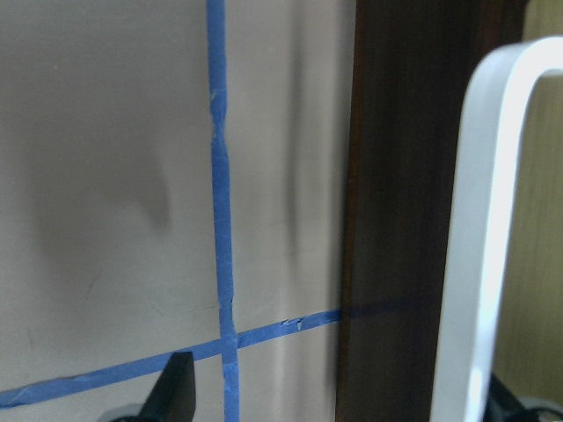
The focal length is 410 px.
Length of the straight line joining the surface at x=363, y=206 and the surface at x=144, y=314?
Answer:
Close to 14.1 cm.
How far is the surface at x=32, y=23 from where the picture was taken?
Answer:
17.9 cm.
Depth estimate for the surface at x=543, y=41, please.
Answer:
That's 13.0 cm.
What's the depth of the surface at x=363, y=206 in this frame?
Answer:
Looks like 24.9 cm.
